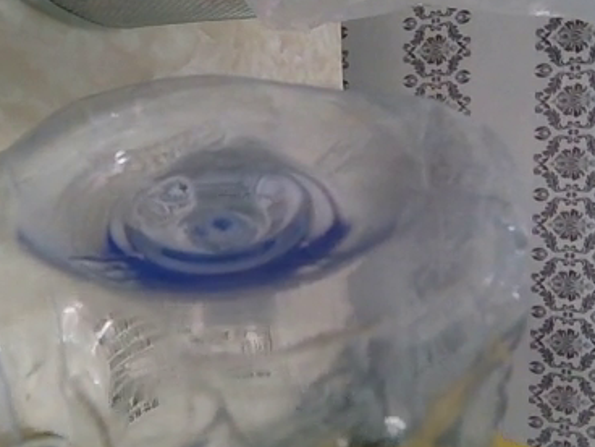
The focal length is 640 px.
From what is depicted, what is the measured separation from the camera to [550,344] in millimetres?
655

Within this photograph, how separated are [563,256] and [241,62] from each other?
1.225 feet

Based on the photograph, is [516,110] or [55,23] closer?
[55,23]

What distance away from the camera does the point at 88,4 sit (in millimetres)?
311

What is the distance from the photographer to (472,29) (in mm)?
654

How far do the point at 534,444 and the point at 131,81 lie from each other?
1.818 feet

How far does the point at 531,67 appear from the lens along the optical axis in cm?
63.2

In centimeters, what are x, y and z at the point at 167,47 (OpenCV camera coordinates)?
(-8.5, -11.5, 41.3)

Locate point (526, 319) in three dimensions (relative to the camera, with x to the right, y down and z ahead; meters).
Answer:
(0.233, 0.099, 0.663)

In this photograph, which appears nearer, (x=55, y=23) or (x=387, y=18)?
(x=55, y=23)

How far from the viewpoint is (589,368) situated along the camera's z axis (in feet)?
2.101

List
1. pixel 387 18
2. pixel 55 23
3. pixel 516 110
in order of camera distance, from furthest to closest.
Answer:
pixel 387 18 → pixel 516 110 → pixel 55 23

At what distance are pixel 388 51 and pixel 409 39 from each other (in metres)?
0.025

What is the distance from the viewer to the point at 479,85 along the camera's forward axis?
2.159 feet

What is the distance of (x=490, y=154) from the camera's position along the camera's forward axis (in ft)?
2.126

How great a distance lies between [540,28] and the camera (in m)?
0.624

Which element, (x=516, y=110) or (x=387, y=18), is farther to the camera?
(x=387, y=18)

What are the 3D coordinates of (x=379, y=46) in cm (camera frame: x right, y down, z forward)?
(8.8, -19.3, 70.3)

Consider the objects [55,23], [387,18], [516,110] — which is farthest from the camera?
[387,18]

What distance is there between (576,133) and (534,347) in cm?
21.7

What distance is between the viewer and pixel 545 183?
25.17 inches

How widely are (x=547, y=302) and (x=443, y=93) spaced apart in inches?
9.34

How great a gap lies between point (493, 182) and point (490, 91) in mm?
92
